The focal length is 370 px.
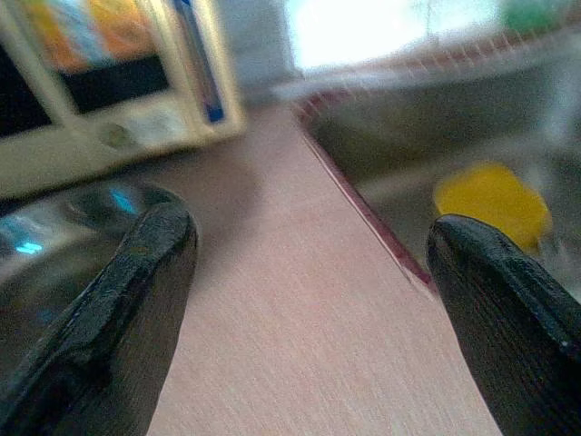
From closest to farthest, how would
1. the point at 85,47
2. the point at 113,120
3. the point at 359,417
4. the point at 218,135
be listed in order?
the point at 359,417, the point at 85,47, the point at 113,120, the point at 218,135

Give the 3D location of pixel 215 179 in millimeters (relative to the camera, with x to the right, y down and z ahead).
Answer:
(-59, -29, 278)

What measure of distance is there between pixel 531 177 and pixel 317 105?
0.290m

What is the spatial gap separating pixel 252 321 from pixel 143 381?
0.368 ft

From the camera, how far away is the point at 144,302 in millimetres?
66

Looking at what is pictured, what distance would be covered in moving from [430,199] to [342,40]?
0.706ft

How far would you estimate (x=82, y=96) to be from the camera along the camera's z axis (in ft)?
0.793

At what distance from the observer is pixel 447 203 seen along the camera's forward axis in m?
0.367

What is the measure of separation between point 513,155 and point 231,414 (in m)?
0.485

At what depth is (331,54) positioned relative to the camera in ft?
1.441

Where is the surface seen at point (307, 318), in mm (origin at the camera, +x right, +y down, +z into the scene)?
(6, 47, 173)

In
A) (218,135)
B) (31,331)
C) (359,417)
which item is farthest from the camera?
(218,135)

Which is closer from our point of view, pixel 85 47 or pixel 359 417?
pixel 359 417

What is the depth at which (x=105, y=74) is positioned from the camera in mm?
239

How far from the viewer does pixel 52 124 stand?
0.805ft

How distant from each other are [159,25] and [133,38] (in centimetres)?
1.8

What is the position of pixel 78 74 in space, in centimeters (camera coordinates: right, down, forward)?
(-13.8, -9.2, 23.4)

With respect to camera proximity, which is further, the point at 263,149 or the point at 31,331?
the point at 263,149

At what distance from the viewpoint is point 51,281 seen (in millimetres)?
218

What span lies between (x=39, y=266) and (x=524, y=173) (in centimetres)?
51.4

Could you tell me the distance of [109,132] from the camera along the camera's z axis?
0.261 m

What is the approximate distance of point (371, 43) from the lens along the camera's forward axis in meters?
0.447
